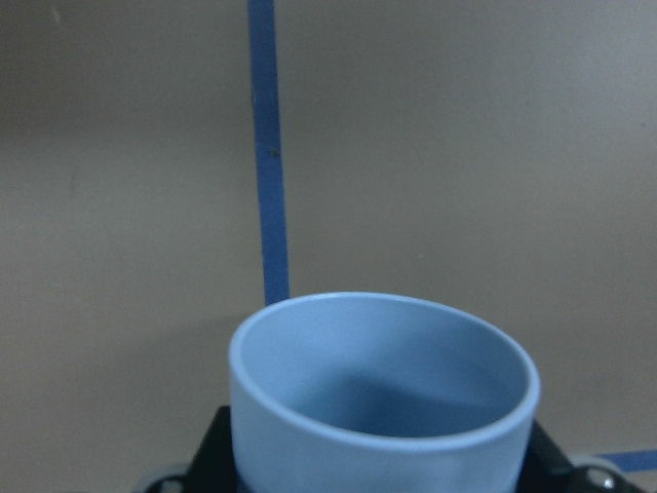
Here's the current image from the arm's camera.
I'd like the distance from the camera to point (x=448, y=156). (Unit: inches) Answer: Looks like 7.7 in.
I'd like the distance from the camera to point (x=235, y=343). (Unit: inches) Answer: Looks like 6.5 in.
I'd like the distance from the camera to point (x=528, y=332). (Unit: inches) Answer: Looks like 8.1 in.
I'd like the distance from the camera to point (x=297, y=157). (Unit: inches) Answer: Looks like 7.4 in.
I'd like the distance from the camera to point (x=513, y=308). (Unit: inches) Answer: Looks like 8.1 in.
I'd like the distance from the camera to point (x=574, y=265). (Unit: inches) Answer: Looks like 8.1 in.
